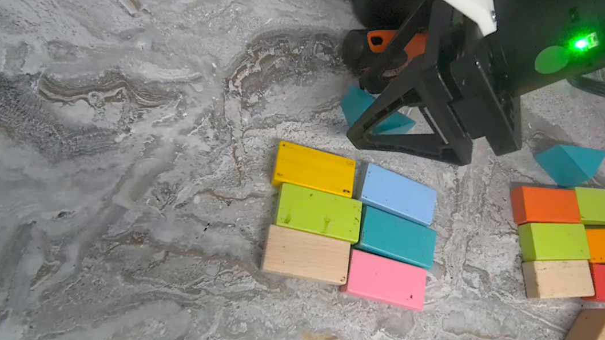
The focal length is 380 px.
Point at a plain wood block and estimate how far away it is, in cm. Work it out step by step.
Position in the image: (306, 256)
Edges: (265, 248), (348, 263)
Apparent size = sqrt((348 - 265)**2 + (263 - 248)**2) = 84 px
Real size ~ 5.9 cm
Distance from the camera = focal length * real size / apparent size = 380 * 5.9 / 84 = 26.7 cm
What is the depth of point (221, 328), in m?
0.250
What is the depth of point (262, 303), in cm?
26.1
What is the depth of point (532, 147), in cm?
36.6
